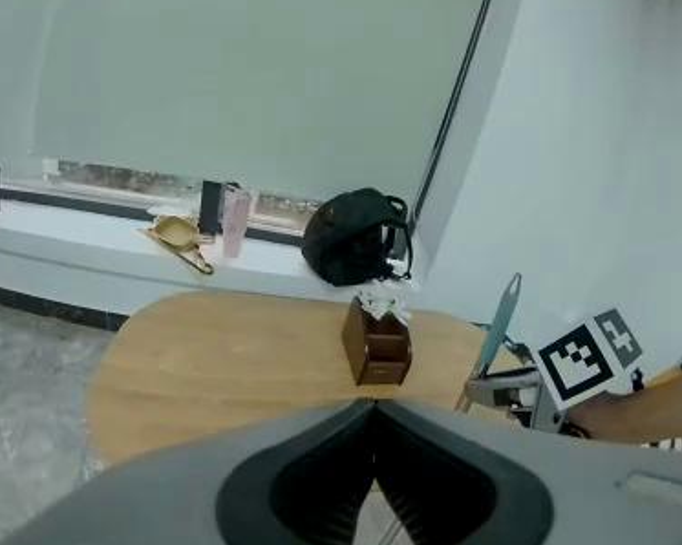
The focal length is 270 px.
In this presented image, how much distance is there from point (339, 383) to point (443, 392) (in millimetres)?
230

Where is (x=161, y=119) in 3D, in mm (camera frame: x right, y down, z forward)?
(-678, -562, 869)

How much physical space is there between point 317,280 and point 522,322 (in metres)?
1.27

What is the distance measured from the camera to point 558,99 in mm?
869

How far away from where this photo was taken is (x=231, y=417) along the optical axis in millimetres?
394

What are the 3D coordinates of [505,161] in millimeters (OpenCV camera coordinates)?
(664, -454, 966)

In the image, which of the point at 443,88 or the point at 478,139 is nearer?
the point at 478,139

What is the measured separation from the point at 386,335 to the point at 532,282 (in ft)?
4.02

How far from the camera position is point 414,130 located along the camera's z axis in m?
1.08

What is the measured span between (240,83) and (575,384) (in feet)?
3.93

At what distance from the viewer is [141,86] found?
0.79 m

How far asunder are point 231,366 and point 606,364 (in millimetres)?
539

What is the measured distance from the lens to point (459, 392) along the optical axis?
553 millimetres

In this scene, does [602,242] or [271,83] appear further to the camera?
[602,242]

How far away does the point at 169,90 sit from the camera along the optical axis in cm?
82.8

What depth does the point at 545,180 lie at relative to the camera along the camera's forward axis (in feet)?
3.40

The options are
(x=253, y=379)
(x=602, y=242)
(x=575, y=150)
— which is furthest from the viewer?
(x=602, y=242)

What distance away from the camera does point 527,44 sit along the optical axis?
2.457 feet

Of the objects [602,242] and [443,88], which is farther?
[602,242]

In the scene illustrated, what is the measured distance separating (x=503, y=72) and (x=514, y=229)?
67.9 centimetres

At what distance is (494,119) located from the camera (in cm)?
87.8

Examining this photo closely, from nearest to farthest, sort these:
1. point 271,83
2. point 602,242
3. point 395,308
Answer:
point 395,308 → point 271,83 → point 602,242

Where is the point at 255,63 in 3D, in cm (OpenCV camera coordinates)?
(-32.6, -75.8, 84.9)
